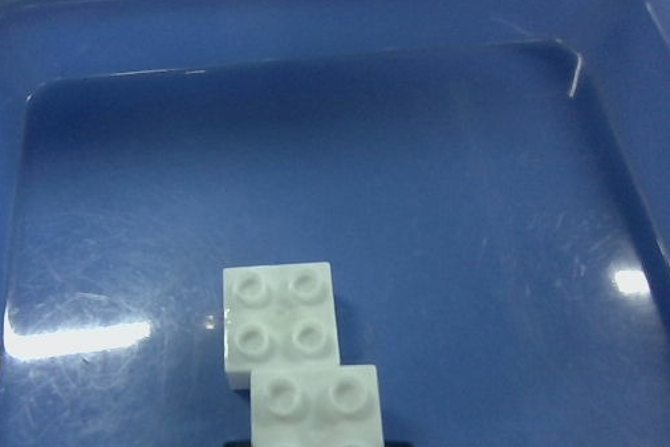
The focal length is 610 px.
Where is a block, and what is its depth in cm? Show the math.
Pixel: (317, 441)
Opposite edges: (252, 437), (382, 431)
Size in the image = √((382 - 252)² + (437 - 431)²) = 130 px
Real size ≈ 3.1 cm
Distance = focal length × real size / size in the image = 610 × 3.1 / 130 = 14.5 cm
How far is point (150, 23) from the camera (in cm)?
23.0
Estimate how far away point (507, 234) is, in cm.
20.7
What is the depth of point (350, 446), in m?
0.14
